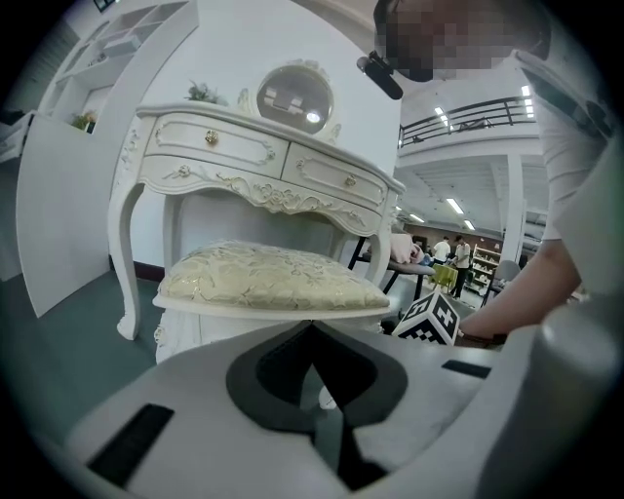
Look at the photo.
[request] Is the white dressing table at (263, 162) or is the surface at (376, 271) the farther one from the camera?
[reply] the surface at (376, 271)
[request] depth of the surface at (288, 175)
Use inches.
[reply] approximately 15 in
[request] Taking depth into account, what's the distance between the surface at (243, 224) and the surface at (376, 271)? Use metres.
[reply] approximately 0.66 m
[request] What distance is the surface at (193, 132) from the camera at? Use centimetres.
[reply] approximately 25 cm
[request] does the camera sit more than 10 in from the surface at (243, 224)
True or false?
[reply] true
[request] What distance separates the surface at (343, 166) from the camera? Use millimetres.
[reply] approximately 418 mm
